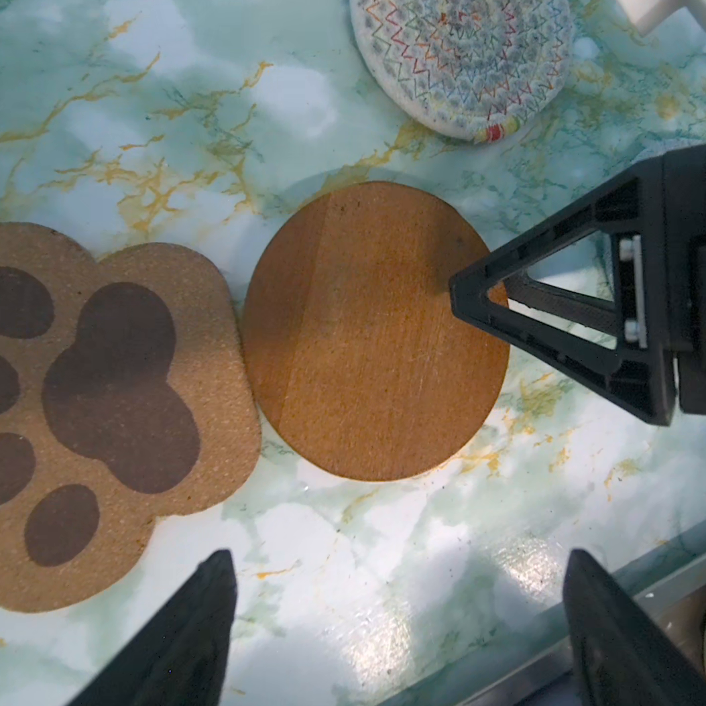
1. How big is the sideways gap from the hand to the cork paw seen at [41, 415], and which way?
11.7 cm left
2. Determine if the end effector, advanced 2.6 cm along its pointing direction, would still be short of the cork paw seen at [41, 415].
yes
